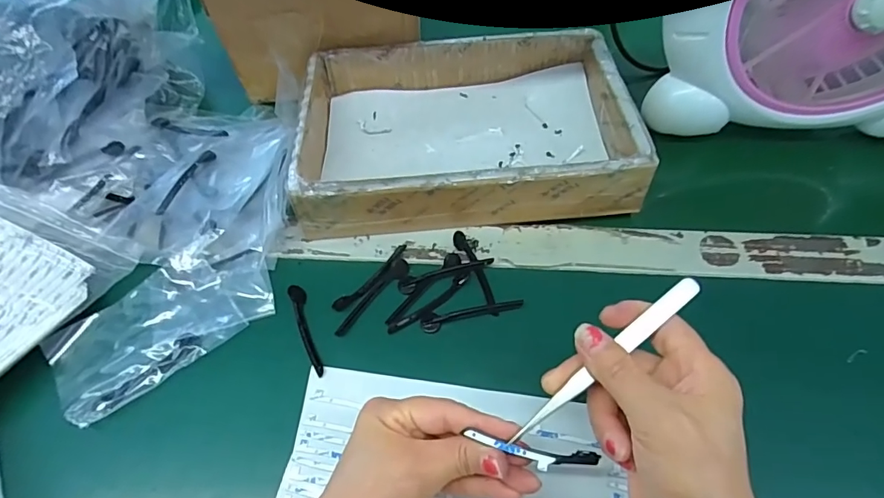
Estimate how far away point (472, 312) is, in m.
0.344
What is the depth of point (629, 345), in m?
0.244
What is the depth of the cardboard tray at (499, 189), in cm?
40.9
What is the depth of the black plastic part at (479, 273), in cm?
36.2
